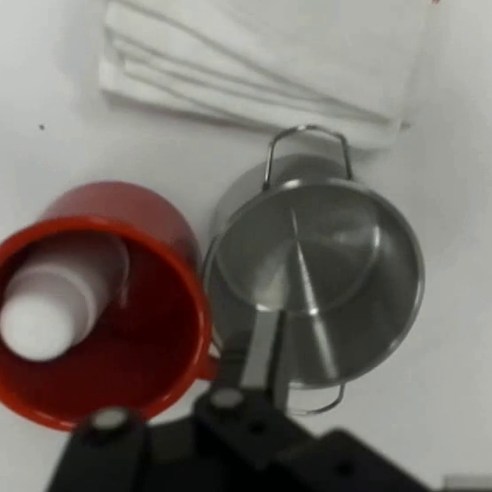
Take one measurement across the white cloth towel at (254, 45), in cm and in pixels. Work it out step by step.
Actual size ≈ 14.2 cm
Endpoints: (107, 45), (421, 45)
Size in the image = 421 - 107 = 314 px
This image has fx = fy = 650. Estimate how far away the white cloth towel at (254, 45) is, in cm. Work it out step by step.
Depth = focal length × actual size / size in the image = 650 × 14.2 / 314 = 29.4 cm
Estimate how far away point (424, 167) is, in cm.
33.7
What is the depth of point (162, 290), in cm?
31.0
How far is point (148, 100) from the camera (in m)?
0.29
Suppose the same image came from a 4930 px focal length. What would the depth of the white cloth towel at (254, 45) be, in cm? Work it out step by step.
Depth = focal length × actual size / size in the image = 4930 × 14.2 / 314 = 222.9 cm
